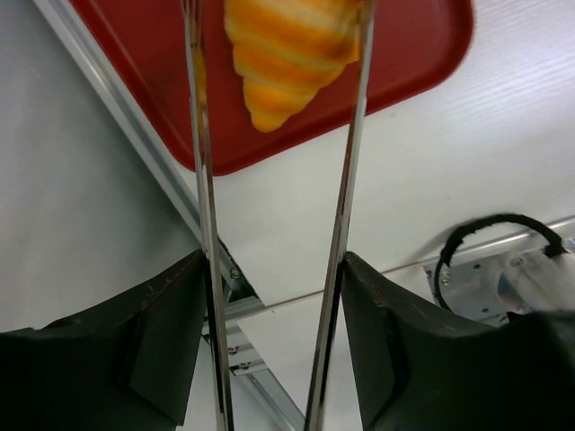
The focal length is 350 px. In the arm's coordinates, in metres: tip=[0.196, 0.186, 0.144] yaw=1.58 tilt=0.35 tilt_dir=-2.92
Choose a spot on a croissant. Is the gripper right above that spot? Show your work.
Croissant: at (294, 45)
Spot straight below the gripper: (295, 148)
Offset right in the image ≈ 0.003 m
Offset up in the image ≈ 0.076 m
Image right, in the arm's axes = (cos(yaw), sin(yaw)) = (cos(1.58), sin(1.58)) = (-0.009, 1.000)
Image up, in the arm's axes = (-sin(yaw), cos(yaw)) = (-1.000, -0.009)
Move = offset right × image right + offset up × image up = 0.003 × (-0.009, 1.000) + 0.076 × (-1.000, -0.009) = (-0.076, 0.002) m
Goal = tip + move = (0.196, 0.186) + (-0.076, 0.002) = (0.120, 0.188) m
Length of the move = √((-0.076)² + 0.002²) = 0.076 m
Lined up (within 0.02 m)? 0.076 ≥ 0.02, so no
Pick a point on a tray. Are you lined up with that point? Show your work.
Tray: at (422, 36)
Spot straight below the gripper: (295, 148)
Offset right in the image ≈ 0.083 m
Offset up in the image ≈ 0.077 m
Image right, in the arm's axes = (cos(yaw), sin(yaw)) = (cos(1.58), sin(1.58)) = (-0.009, 1.000)
Image up, in the arm's axes = (-sin(yaw), cos(yaw)) = (-1.000, -0.009)
Move = offset right × image right + offset up × image up = 0.083 × (-0.009, 1.000) + 0.077 × (-1.000, -0.009) = (-0.078, 0.082) m
Goal = tip + move = (0.196, 0.186) + (-0.078, 0.082) = (0.118, 0.268) m
Length of the move = √((-0.078)² + 0.082²) = 0.113 m
Lined up (within 0.02 m)? 0.113 ≥ 0.02, so no
